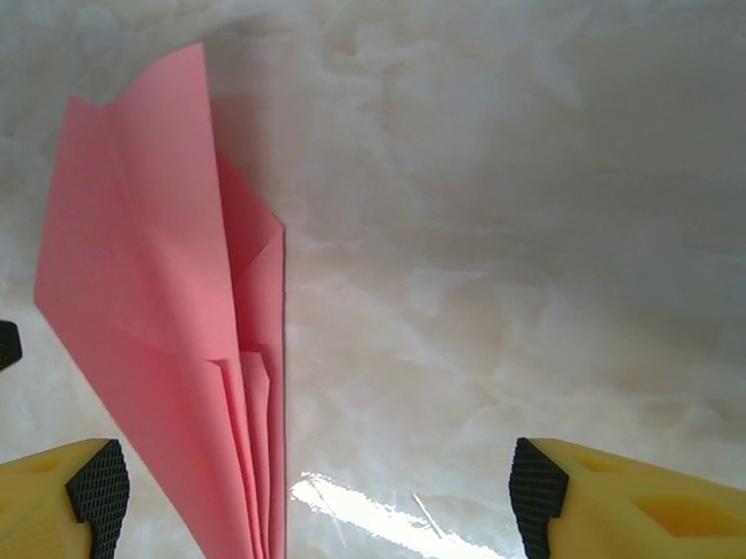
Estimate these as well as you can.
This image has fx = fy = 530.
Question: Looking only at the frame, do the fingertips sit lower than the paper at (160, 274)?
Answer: Yes

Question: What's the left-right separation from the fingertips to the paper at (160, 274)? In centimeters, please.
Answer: Left: 5.6 centimeters

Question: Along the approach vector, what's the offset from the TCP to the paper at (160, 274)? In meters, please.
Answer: 0.100 meters

